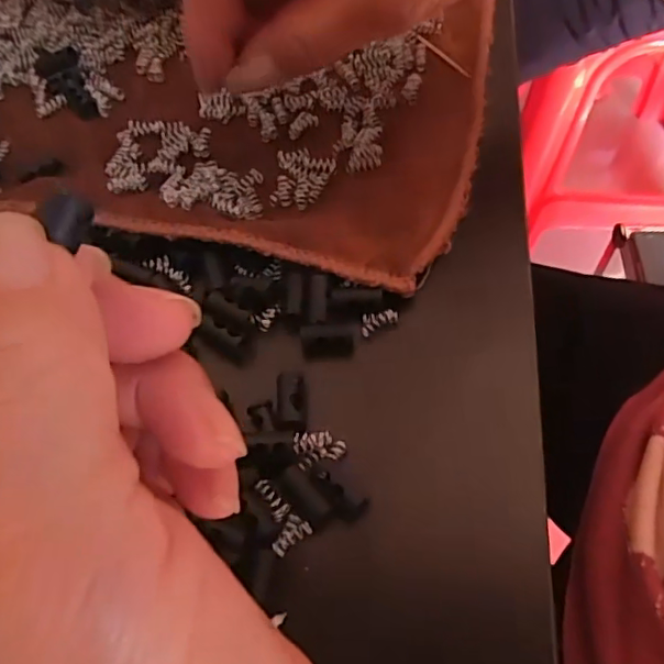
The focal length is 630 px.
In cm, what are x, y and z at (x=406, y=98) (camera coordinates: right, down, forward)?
(3.2, -10.2, 27.5)

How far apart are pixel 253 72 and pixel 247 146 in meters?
0.05

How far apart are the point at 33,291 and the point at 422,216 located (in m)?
0.17

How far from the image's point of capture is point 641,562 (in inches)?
10.81

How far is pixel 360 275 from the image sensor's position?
0.725 feet

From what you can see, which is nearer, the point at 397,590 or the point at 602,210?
the point at 397,590

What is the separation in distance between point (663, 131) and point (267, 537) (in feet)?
4.85

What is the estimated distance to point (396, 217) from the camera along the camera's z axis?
24.1 centimetres

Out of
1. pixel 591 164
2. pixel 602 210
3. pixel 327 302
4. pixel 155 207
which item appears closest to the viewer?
pixel 327 302

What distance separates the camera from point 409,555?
376 millimetres

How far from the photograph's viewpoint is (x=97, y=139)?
27.4 cm

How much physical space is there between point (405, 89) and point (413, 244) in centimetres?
8.6

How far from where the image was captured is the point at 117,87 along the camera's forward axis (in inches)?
11.44

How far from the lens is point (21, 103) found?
0.969ft

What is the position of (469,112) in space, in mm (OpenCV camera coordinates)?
(60, -95, 275)

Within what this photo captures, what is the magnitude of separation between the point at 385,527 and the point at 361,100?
0.24 m

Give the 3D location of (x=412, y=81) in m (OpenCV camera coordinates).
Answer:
(0.035, -0.109, 0.276)

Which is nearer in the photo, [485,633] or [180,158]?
[180,158]

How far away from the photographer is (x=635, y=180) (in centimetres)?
147.7

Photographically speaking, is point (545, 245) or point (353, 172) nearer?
point (353, 172)

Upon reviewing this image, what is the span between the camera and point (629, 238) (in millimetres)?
788

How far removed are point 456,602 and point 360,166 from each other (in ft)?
0.83

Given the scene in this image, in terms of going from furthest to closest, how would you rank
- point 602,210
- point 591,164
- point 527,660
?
point 591,164, point 602,210, point 527,660
